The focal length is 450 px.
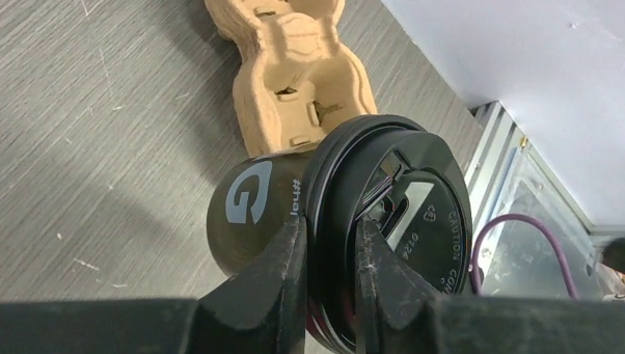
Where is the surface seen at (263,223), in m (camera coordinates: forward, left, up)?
(0.165, 0.018, -0.017)

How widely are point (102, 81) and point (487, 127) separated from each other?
448mm

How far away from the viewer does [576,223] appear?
662 mm

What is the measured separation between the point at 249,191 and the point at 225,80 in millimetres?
218

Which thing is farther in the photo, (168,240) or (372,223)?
(168,240)

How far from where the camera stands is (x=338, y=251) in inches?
5.33

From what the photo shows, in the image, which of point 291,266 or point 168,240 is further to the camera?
point 168,240

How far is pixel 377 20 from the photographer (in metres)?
0.48

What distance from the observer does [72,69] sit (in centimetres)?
31.5

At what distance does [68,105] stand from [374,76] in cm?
28.5

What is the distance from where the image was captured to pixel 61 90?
309 mm

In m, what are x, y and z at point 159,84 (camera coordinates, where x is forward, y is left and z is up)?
(0.346, 0.116, 0.070)

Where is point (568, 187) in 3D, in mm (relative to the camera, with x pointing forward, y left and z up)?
(648, -382, -15)

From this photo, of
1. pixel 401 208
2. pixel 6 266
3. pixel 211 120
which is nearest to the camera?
pixel 401 208

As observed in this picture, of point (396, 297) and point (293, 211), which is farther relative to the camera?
point (293, 211)

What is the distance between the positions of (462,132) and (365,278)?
485mm

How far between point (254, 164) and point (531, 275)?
51.4cm

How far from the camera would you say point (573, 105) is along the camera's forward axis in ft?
1.74

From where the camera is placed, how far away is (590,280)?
0.66 meters

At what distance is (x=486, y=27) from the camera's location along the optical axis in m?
0.50

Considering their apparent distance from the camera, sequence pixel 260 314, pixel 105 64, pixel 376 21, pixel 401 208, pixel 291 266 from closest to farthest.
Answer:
pixel 260 314 → pixel 291 266 → pixel 401 208 → pixel 105 64 → pixel 376 21

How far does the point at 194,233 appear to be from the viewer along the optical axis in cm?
34.7

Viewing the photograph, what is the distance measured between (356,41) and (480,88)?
214 mm
